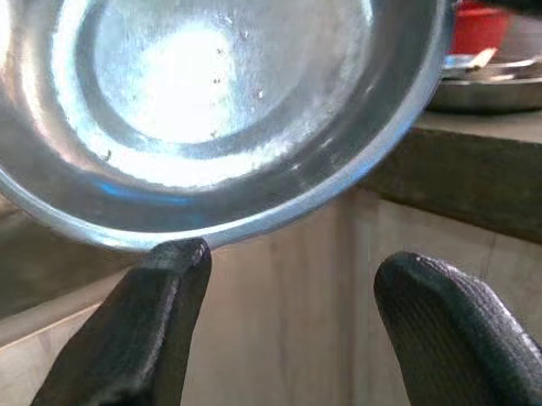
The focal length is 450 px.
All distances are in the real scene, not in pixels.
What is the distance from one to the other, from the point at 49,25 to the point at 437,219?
0.379m

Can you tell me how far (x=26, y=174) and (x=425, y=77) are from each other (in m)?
0.137

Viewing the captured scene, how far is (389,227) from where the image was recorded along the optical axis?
19.82 inches

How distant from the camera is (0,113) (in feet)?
0.550

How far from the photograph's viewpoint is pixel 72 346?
0.215 ft

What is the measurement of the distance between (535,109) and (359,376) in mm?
422

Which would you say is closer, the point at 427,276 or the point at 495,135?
the point at 427,276

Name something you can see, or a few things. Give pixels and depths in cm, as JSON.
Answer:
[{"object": "steel bowl", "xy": [196, 77], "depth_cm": 18.5}]

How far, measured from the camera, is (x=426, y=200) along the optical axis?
0.434 m

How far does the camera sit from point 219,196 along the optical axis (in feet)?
0.539

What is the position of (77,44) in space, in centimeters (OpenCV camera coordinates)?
(-8.3, -6.8, 19.2)

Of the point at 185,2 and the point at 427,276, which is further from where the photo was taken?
the point at 185,2

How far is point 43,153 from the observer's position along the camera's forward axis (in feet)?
0.553

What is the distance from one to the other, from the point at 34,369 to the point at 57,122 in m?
0.245

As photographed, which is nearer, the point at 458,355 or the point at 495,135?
the point at 458,355

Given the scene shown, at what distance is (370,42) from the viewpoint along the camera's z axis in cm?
17.0

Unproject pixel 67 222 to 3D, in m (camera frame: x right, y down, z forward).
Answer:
(-0.067, 0.007, 0.145)

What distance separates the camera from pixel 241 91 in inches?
7.14
